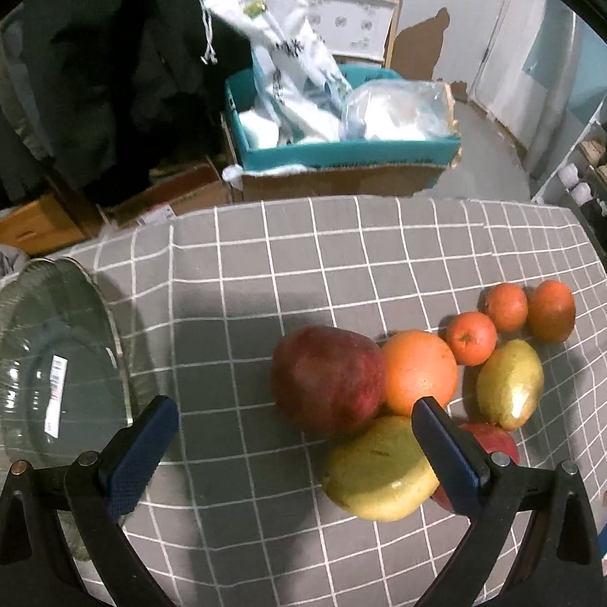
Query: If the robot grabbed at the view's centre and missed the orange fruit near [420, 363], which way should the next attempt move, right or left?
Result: right
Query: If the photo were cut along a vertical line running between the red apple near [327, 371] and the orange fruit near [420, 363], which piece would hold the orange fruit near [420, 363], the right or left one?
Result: right
